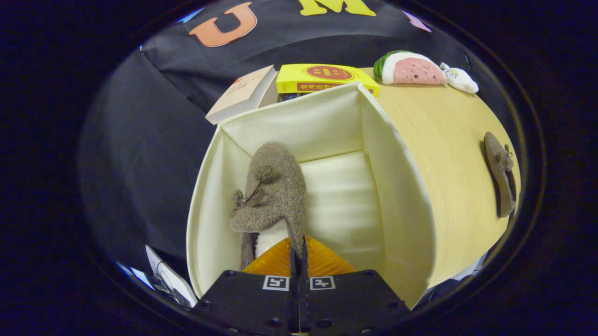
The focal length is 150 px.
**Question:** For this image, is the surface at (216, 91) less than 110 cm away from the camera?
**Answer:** yes

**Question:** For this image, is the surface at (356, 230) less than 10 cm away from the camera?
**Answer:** no

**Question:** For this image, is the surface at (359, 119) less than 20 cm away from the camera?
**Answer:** yes

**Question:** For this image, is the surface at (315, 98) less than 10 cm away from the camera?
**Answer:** no

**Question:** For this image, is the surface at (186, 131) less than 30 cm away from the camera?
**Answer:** no

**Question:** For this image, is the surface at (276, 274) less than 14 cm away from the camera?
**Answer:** yes

